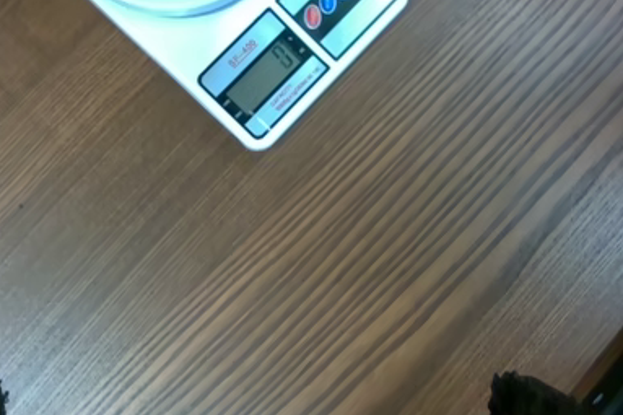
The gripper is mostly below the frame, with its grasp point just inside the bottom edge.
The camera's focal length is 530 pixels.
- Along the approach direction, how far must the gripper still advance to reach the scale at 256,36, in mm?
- About 271 mm, forward only.
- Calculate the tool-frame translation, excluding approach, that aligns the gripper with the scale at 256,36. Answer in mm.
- Move 3 mm left and 25 mm up.
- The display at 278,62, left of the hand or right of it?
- I'd say right.
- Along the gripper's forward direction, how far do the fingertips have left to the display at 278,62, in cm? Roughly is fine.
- About 26 cm along the axis.
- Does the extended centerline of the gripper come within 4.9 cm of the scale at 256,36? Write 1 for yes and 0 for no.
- 1
